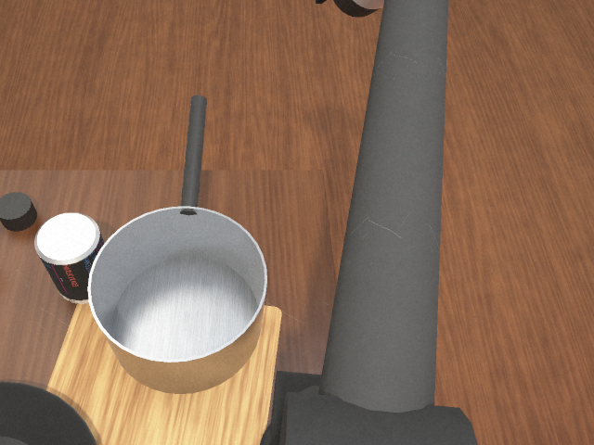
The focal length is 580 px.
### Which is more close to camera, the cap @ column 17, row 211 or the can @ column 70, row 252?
The can

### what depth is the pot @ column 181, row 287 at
~76.9 centimeters

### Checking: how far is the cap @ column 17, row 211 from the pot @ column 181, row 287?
~25.0 centimeters

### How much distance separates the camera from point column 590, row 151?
~195.5 centimeters

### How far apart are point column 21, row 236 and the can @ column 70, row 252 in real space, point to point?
~17.9 centimeters

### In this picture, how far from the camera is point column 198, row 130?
~75.5 centimeters

